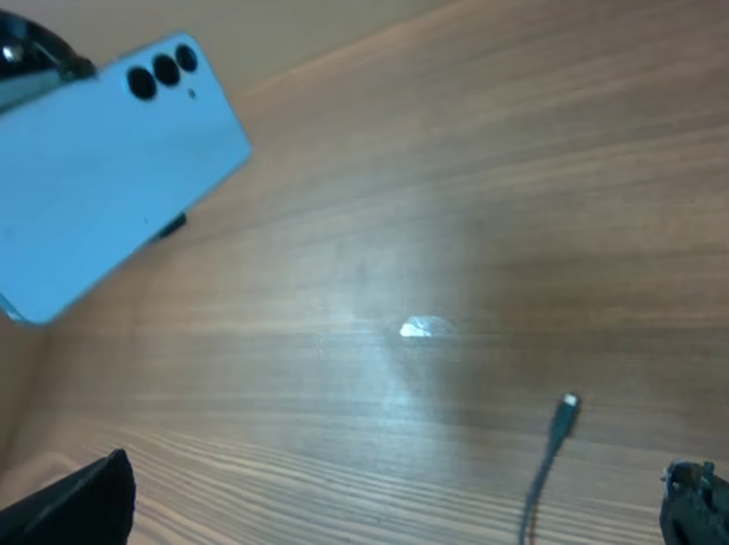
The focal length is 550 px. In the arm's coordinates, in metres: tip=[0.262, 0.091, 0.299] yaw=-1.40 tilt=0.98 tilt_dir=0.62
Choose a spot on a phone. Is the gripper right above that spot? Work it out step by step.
Phone: pixel (48, 191)
Where the gripper would land: (675, 517)
Offset right in the picture ~ -0.159 m
Offset up in the picture ~ 0.113 m
Picture right, in the arm's axes = (cos(yaw), sin(yaw)) = (cos(-1.40), sin(-1.40)) = (0.170, -0.985)
Picture up, in the arm's axes = (-sin(yaw), cos(yaw)) = (0.985, 0.170)
Move = offset right * picture right + offset up * picture up = -0.159 * (0.170, -0.985) + 0.113 * (0.985, 0.170) = (0.084, 0.176) m
Target = tip + move = (0.262, 0.091) + (0.084, 0.176) = (0.346, 0.267) m
Length of the move = sqrt(0.084**2 + 0.176**2) = 0.195 m
Lined up (within 0.02 m)? 0.195 >= 0.02, so no
